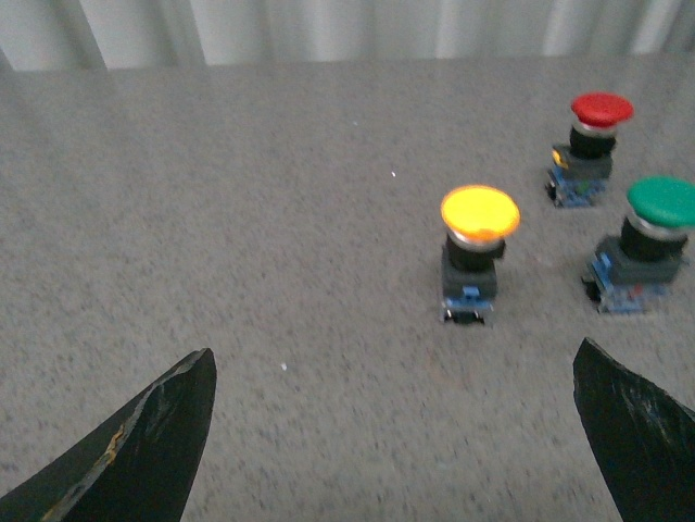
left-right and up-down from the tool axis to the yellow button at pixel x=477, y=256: Right 5.7cm and down 4.0cm
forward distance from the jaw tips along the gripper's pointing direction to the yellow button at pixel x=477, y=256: 11.8cm
